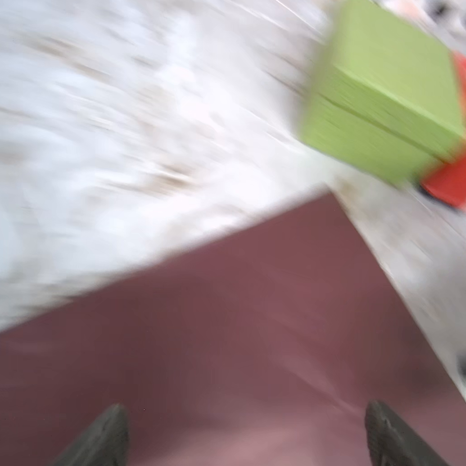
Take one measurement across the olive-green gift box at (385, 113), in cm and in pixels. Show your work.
Actual span ≈ 14.7 cm
Opposite edges: (360, 168), (423, 32)
Span in the image = √((423 - 360)² + (168 - 32)²) = 150 px
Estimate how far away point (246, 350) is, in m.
0.203
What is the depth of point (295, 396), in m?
0.202
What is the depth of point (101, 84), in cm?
24.7
